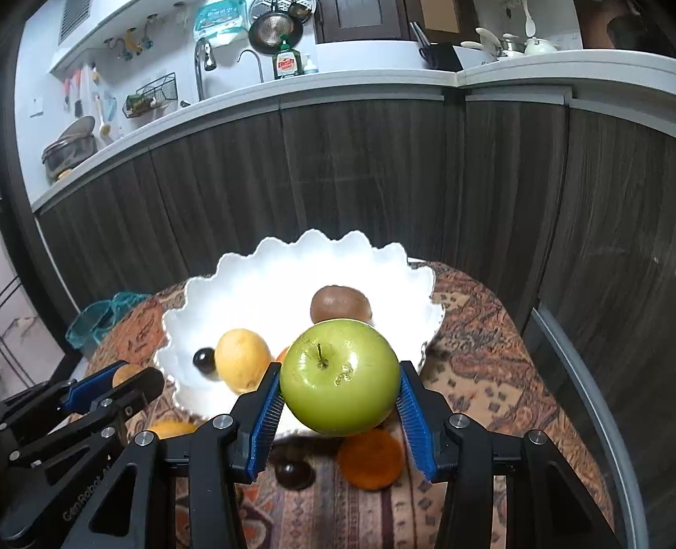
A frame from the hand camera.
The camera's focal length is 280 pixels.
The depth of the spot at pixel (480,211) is 22.7 inches.
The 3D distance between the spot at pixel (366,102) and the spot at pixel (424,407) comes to 26.3 inches.
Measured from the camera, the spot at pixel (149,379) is 4.9 inches away.
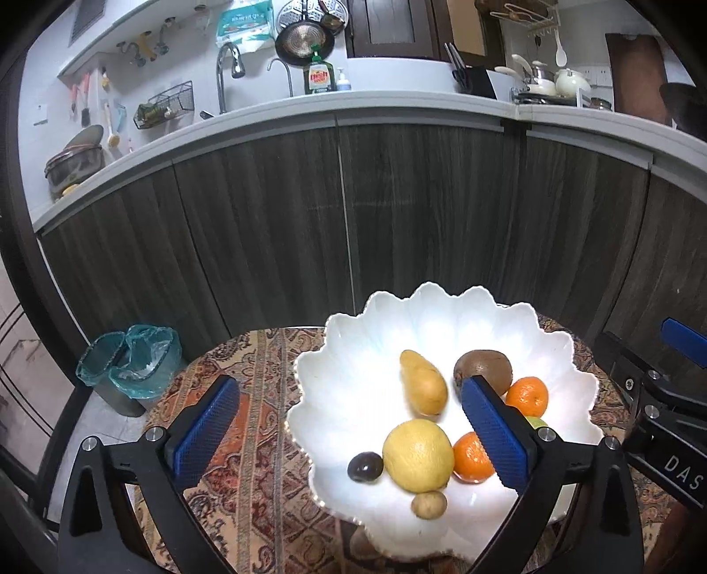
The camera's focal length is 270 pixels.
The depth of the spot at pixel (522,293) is 24.1 inches.
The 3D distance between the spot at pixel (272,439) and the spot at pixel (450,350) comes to 8.6 inches.
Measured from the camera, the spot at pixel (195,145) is 18.6 inches away.
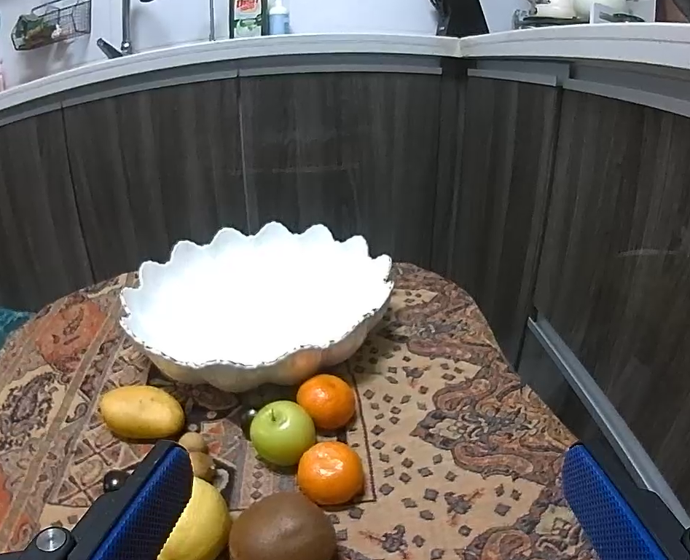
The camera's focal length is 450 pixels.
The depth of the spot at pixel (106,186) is 34.2 inches.
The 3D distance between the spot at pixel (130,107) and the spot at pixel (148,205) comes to 8.5 inches.
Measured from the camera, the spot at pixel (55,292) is 38.0 inches away.
